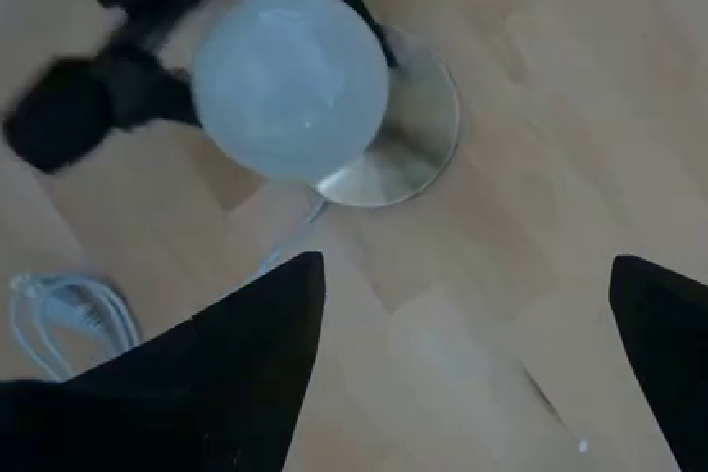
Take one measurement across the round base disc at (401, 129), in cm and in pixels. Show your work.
Real size ≈ 9.2 cm
Edge pixels: (366, 207), (435, 57)
Size in pixels = √((435 − 366)² + (207 − 57)²) = 165 px
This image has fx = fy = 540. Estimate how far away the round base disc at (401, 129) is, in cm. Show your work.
Distance from the camera = focal length × real size / size in pixels = 540 × 9.2 / 165 = 30.1 cm
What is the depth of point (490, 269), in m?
0.300
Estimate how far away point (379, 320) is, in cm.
30.6
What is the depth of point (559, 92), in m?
0.298
